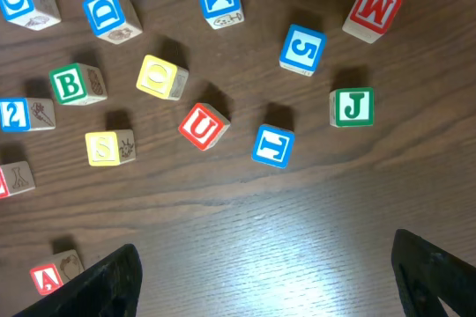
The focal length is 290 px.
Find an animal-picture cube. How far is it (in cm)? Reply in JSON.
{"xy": [77, 79], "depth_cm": 24.7}
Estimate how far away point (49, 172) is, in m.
0.30
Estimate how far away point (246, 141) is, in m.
0.27
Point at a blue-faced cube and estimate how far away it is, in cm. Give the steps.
Location: (274, 137)
Edges: (255, 141), (291, 151)
Size in pixels = sqrt((291 - 255)^2 + (151 - 141)^2) = 37 px
Real size ≈ 3.1 cm
Depth = focal length * real size / size in pixels = 290 * 3.1 / 37 = 24.3 cm
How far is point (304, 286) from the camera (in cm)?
28.8
